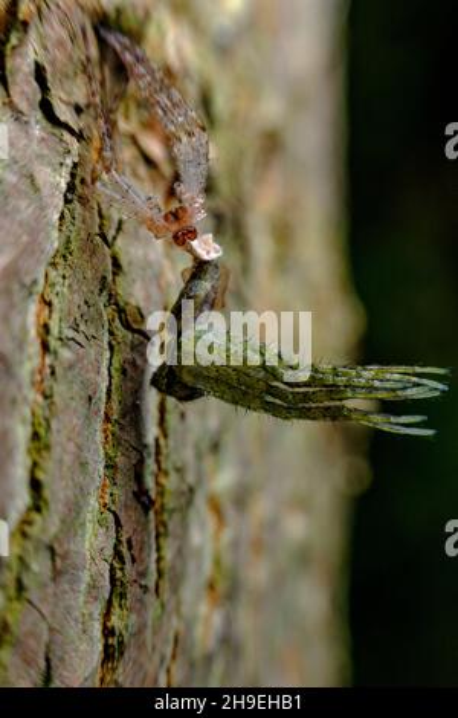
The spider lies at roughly 0.06 metres from the camera.
